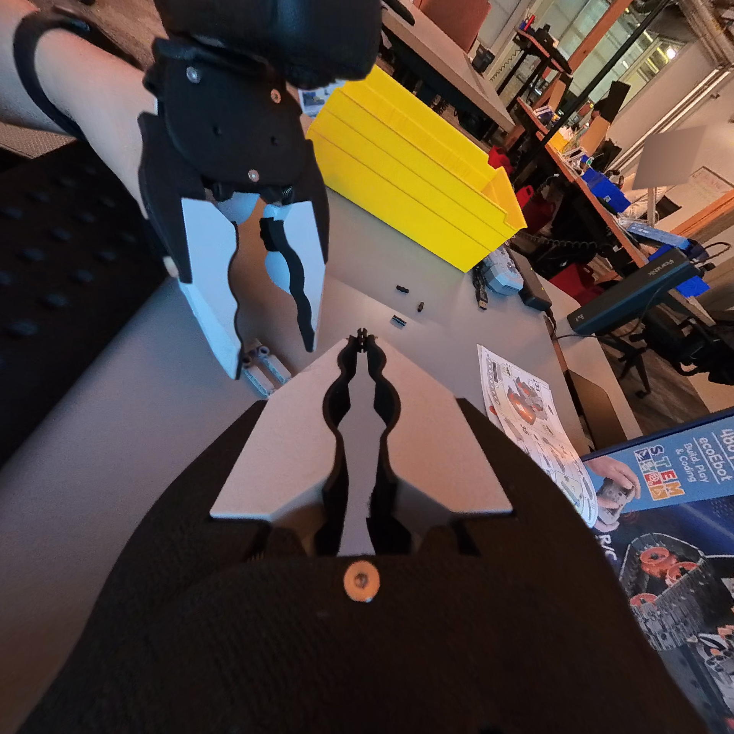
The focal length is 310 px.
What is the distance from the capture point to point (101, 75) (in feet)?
0.542

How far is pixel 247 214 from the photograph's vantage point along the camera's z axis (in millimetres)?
206

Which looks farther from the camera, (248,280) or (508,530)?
(248,280)

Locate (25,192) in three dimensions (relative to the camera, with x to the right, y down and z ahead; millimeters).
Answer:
(-204, -104, 184)

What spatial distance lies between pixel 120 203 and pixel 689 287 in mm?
2562

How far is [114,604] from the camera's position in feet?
0.167

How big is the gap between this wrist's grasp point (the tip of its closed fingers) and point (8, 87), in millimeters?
255

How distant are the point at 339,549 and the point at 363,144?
41.0cm

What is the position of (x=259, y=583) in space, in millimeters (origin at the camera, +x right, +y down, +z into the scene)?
(-17, 35, 50)

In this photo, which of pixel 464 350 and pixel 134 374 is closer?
pixel 134 374

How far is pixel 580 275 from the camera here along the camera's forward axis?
282.5cm

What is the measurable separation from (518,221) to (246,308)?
1.253 feet

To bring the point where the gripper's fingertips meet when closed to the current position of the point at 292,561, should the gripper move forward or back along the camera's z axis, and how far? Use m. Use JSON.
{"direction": "back", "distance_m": 0.100}

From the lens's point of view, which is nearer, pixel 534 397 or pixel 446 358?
pixel 446 358

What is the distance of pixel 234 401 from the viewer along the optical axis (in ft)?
0.668

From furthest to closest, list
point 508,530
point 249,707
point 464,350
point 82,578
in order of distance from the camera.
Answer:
point 464,350, point 82,578, point 508,530, point 249,707

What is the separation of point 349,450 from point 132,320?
169 mm

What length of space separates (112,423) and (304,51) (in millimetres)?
187

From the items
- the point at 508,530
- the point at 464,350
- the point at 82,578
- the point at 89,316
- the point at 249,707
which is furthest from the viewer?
the point at 464,350

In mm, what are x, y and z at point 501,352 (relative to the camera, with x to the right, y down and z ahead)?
(181, -19, 412)

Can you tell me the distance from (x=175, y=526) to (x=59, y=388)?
0.152 metres

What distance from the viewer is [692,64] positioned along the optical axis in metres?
4.809

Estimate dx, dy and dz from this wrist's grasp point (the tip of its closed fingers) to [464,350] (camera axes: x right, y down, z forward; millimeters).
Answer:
(120, -7, 219)

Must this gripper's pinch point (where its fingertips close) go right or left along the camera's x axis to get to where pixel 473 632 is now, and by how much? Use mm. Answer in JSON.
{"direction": "right", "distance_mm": 17}

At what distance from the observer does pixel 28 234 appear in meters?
0.173

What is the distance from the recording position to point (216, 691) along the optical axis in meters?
0.040

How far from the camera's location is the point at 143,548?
0.058m
